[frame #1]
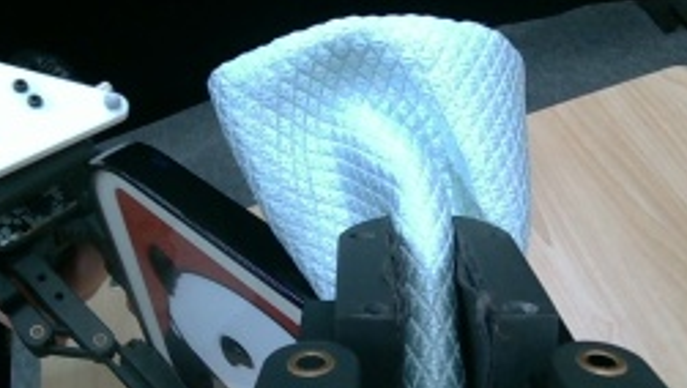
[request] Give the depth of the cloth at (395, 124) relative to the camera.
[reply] 11.2 centimeters
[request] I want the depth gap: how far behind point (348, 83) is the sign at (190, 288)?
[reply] 5.1 centimeters
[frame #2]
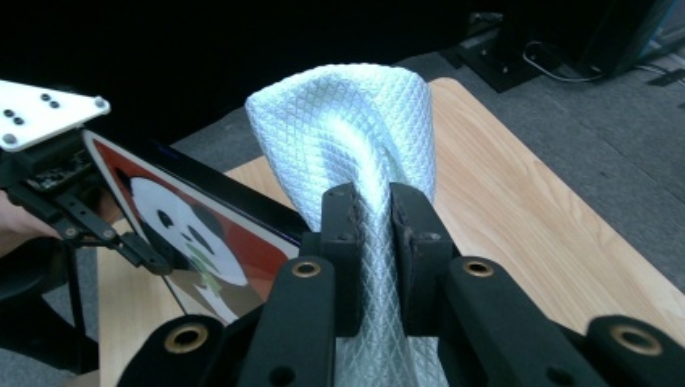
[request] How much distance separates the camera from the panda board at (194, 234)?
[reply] 18.0 centimeters
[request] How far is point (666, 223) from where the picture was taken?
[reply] 99.9 centimeters
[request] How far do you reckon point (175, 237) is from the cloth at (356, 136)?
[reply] 14.5 centimeters
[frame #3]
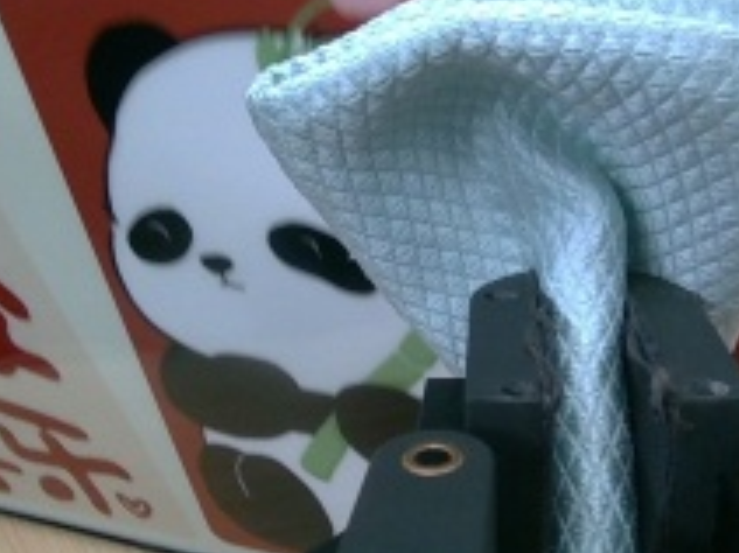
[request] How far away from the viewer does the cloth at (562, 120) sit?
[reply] 8.5 centimeters
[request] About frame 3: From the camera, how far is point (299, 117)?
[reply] 9.2 centimeters
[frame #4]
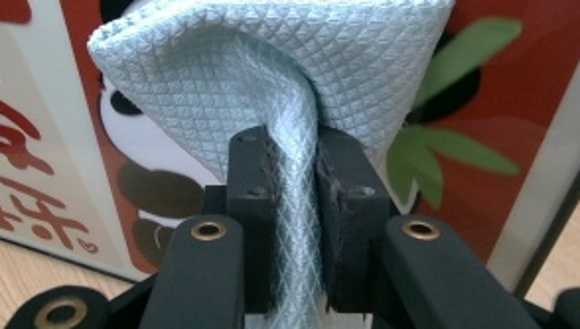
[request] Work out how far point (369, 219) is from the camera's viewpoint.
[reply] 7.7 centimeters
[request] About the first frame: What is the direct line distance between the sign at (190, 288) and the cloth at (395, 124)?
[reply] 8.3 centimeters
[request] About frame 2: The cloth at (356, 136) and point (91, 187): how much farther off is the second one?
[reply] 16.1 centimeters
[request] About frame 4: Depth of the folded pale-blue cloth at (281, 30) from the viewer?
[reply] 8.1 centimeters
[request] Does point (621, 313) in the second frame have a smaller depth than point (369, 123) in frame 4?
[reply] No
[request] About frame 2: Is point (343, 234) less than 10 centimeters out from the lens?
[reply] Yes
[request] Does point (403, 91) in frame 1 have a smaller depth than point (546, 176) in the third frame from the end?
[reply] Yes
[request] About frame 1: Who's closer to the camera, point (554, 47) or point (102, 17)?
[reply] Point (102, 17)
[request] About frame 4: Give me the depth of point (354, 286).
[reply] 8.1 centimeters
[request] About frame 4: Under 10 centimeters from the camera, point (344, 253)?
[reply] Yes
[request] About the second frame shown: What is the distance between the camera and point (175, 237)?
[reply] 20.4 centimeters
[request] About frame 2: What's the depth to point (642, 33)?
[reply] 113.1 centimeters
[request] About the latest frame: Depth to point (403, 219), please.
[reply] 7.7 centimeters
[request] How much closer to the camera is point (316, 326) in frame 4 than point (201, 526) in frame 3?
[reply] 14.3 centimeters
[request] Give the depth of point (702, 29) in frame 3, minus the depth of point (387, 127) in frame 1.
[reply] -3.7 centimeters
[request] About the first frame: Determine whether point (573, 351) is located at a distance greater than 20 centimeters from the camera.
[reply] No
